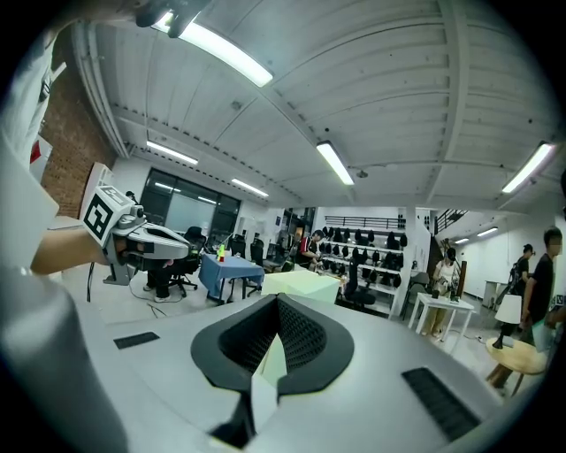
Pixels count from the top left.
What's the depth to pixel <235, 263>, in meters?
Approximately 1.89 m.
depth from camera for pixel <332, 140>
(Unit: meters)
About 1.82 m from the camera.
How much is the distance from pixel <332, 140> to pixel <359, 271>, in meters?
Straight line: 2.71 m.
From the camera's point of view, which is nearer: pixel <225, 211> or pixel <359, 271>?
Pixel <359, 271> sits closer.
What's the range from the camera to pixel <359, 160>, in meters?
The depth is 2.08 m.
